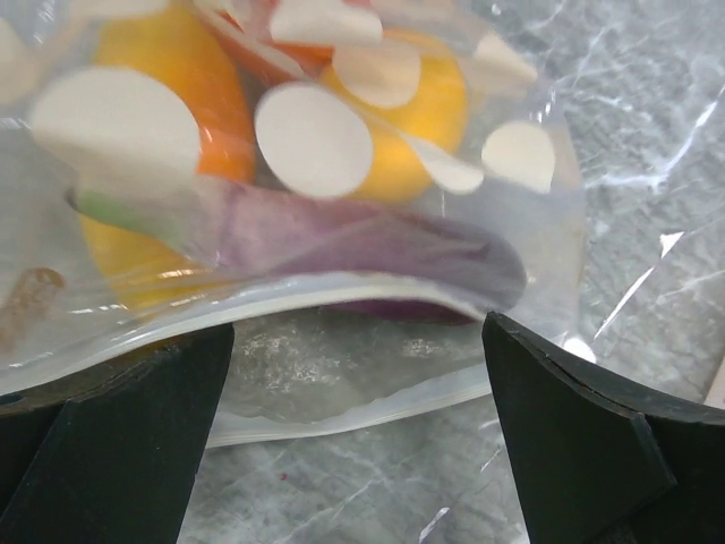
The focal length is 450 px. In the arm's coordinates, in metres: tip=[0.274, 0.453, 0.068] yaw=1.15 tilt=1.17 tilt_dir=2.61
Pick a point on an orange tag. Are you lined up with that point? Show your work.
Orange tag: pixel (20, 316)
Going straight down, the gripper lands at: (333, 341)
Gap right in the picture ≈ -0.107 m
Gap up in the picture ≈ 0.001 m
Picture right, in the arm's axes = (cos(yaw), sin(yaw)) = (cos(1.15), sin(1.15)) = (0.408, 0.913)
Picture up, in the arm's axes = (-sin(yaw), cos(yaw)) = (-0.913, 0.408)
Move = gap right · picture right + gap up · picture up = -0.107 · (0.408, 0.913) + 0.001 · (-0.913, 0.408) = (-0.045, -0.097) m
New position = tip + move = (0.274, 0.453) + (-0.045, -0.097) = (0.229, 0.356) m
Length of the move = √((-0.045)² + (-0.097)²) = 0.107 m
Lined up (within 0.02 m)? 0.107 ≥ 0.02, so no
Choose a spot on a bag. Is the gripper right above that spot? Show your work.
Bag: pixel (215, 163)
Going straight down, the gripper lands at: (333, 341)
Gap right in the picture ≈ -0.048 m
Gap up in the picture ≈ 0.045 m
Picture right, in the arm's axes = (cos(yaw), sin(yaw)) = (cos(1.15), sin(1.15)) = (0.408, 0.913)
Picture up, in the arm's axes = (-sin(yaw), cos(yaw)) = (-0.913, 0.408)
Move = gap right · picture right + gap up · picture up = -0.048 · (0.408, 0.913) + 0.045 · (-0.913, 0.408) = (-0.061, -0.025) m
New position = tip + move = (0.274, 0.453) + (-0.061, -0.025) = (0.213, 0.428) m
Length of the move = √((-0.061)² + (-0.025)²) = 0.066 m
Lined up (within 0.02 m)? 0.066 ≥ 0.02, so no
